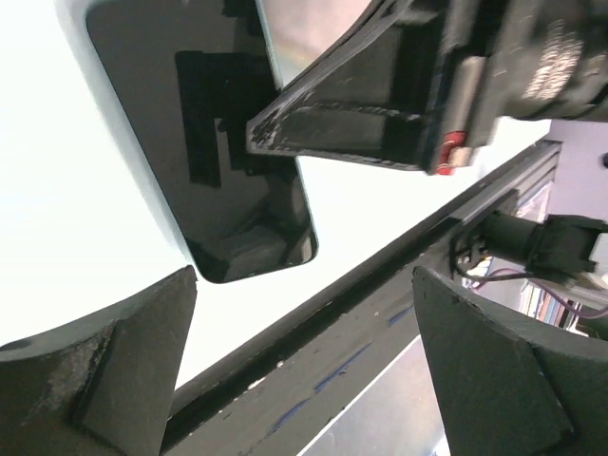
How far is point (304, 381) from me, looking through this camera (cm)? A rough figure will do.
33 centimetres
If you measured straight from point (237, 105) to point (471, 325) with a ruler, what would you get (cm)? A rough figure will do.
15 centimetres
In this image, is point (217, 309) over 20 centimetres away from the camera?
Yes
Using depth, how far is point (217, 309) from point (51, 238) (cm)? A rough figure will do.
11 centimetres
